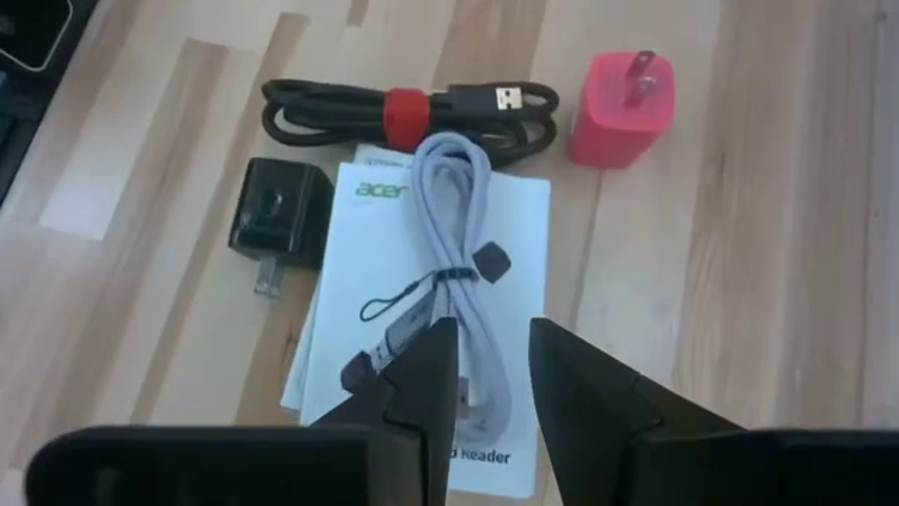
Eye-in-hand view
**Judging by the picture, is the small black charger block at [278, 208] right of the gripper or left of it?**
Left.

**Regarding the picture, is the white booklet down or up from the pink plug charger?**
Down.

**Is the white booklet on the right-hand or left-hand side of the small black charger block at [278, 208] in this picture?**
Right.

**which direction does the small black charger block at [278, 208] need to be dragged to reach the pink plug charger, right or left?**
Right.

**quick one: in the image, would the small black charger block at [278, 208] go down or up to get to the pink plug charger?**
Up.

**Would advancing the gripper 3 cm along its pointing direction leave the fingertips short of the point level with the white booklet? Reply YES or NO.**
YES.

